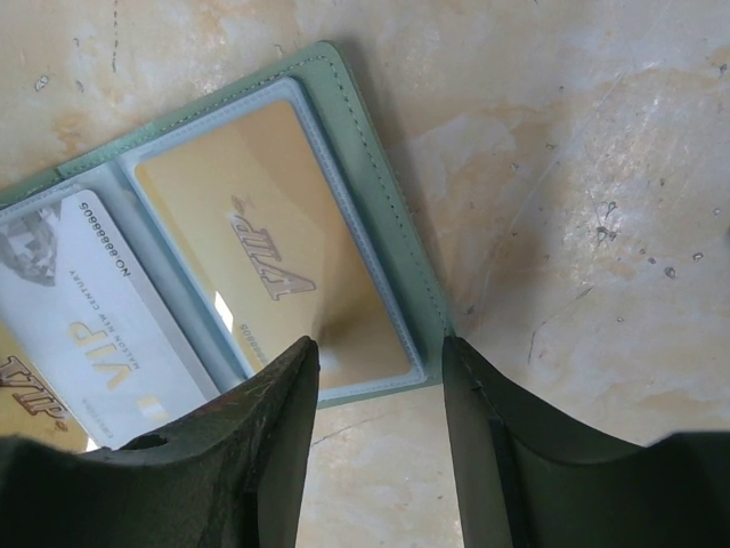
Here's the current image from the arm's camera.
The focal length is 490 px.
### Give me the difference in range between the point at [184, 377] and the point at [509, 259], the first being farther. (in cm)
4 cm

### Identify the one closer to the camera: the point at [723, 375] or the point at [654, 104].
the point at [654, 104]

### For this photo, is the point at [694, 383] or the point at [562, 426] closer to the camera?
the point at [562, 426]

